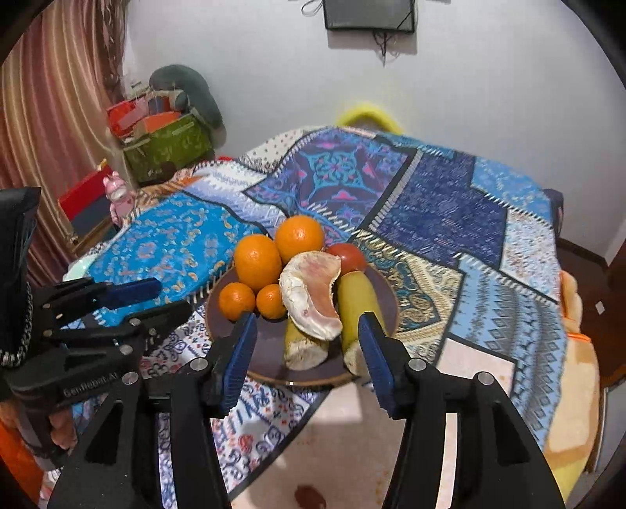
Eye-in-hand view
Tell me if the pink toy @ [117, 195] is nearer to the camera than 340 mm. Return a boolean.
False
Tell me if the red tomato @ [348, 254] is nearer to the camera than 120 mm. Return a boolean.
False
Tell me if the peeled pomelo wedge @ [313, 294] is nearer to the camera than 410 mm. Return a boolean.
True
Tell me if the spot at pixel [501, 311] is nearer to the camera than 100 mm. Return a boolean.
False
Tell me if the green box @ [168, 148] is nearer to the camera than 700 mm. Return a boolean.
False
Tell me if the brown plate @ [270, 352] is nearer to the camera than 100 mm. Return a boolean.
False
